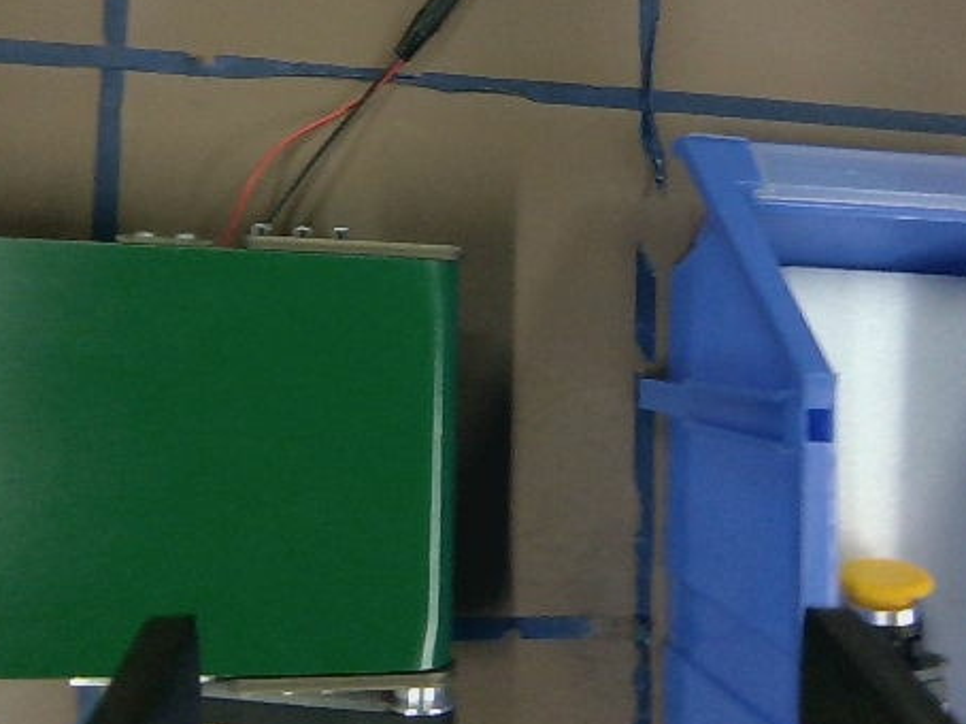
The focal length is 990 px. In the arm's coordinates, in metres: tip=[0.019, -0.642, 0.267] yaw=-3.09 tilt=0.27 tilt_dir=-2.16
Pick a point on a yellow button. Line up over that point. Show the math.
Yellow button: pixel (888, 586)
Spot straight below the gripper: (367, 497)
Offset right in the image ≈ 0.216 m
Offset up in the image ≈ -0.045 m
Image right, in the arm's axes = (cos(yaw), sin(yaw)) = (cos(-3.09), sin(-3.09)) = (-0.999, -0.052)
Image up, in the arm's axes = (-sin(yaw), cos(yaw)) = (0.052, -0.999)
Move = offset right × image right + offset up × image up = 0.216 × (-0.999, -0.052) + (-0.045) × (0.052, -0.999) = (-0.218, 0.034) m
New position = tip + move = (0.019, -0.642) + (-0.218, 0.034) = (-0.199, -0.608) m
Length of the move = √((-0.218)² + 0.034²) = 0.221 m
Lined up before moving (within 0.02 m)? 0.221 ≥ 0.02, so no
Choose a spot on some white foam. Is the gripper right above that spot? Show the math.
White foam: pixel (943, 358)
Spot straight below the gripper: (367, 497)
Offset right in the image ≈ 0.263 m
Offset up in the image ≈ 0.048 m
Image right, in the arm's axes = (cos(yaw), sin(yaw)) = (cos(-3.09), sin(-3.09)) = (-0.999, -0.052)
Image up, in the arm's axes = (-sin(yaw), cos(yaw)) = (0.052, -0.999)
Move = offset right × image right + offset up × image up = 0.263 × (-0.999, -0.052) + 0.048 × (0.052, -0.999) = (-0.260, -0.062) m
New position = tip + move = (0.019, -0.642) + (-0.260, -0.062) = (-0.241, -0.704) m
Length of the move = √((-0.260)² + (-0.062)²) = 0.267 m
Lined up (within 0.02 m)? 0.267 ≥ 0.02, so no
